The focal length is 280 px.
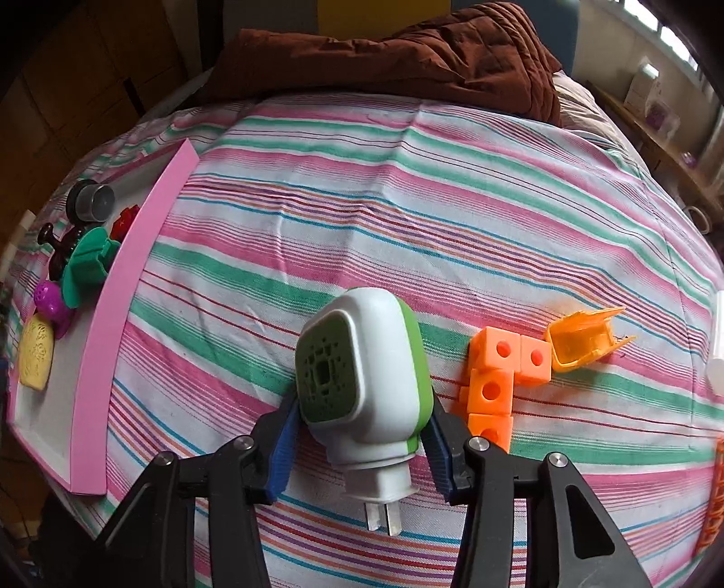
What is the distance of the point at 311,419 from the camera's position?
9.3 cm

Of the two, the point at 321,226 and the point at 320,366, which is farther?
the point at 321,226

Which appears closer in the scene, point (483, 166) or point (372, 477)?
point (372, 477)

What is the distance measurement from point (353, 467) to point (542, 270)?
0.519ft

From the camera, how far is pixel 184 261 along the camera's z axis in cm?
15.8

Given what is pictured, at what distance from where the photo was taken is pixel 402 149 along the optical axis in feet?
0.64

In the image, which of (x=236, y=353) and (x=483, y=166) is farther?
(x=483, y=166)

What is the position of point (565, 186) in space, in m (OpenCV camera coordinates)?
(0.188, -0.119, 0.182)

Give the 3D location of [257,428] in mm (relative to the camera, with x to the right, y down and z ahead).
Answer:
(-34, 38, 84)

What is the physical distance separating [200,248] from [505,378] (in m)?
0.19

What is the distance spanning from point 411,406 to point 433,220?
0.13 meters

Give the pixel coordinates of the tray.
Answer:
(113, 317)

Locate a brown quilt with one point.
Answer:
[407, 54]

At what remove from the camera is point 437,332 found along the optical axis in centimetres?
13.5

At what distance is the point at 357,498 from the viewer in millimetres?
82

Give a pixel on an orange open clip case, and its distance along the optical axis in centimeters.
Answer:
[583,339], 11.0 centimeters

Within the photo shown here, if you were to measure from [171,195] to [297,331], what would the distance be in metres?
0.17

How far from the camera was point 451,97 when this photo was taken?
0.23 m

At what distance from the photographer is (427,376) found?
0.308ft

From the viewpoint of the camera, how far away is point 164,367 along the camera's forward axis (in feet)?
0.42
